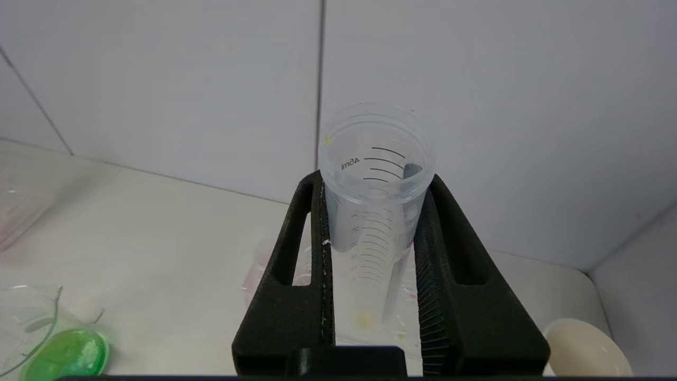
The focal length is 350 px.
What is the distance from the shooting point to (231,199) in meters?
0.52

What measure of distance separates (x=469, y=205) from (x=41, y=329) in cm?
49.4

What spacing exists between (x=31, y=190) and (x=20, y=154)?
10.1 centimetres

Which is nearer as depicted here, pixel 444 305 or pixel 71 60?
pixel 444 305

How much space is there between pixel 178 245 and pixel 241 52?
26.4 cm

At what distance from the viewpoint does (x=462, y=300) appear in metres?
0.10

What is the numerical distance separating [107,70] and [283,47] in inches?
9.10

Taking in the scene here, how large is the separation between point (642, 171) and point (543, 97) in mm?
141

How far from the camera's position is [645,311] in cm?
38.8

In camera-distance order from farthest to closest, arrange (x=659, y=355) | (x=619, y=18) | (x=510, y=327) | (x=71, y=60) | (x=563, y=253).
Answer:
(x=563, y=253) > (x=71, y=60) > (x=659, y=355) > (x=619, y=18) > (x=510, y=327)

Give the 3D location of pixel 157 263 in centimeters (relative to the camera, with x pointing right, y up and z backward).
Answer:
(-23.4, -8.7, -43.7)

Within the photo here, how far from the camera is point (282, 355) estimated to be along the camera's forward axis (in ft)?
0.30

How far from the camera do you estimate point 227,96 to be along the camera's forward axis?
0.40m

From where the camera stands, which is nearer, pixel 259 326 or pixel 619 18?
pixel 259 326

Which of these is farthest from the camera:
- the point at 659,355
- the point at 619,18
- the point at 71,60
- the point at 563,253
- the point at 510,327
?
the point at 563,253

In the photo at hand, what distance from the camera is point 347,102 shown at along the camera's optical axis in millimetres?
367

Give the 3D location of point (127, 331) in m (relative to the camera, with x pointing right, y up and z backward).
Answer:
(-0.237, -0.151, -0.378)

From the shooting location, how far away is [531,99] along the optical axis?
32.1 cm

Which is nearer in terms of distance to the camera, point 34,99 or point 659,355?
point 659,355

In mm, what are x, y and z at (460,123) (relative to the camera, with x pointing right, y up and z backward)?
(124, 74, -355)

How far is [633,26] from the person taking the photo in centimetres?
26.3

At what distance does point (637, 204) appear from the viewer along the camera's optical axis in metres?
0.38

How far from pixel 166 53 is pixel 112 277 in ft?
0.90
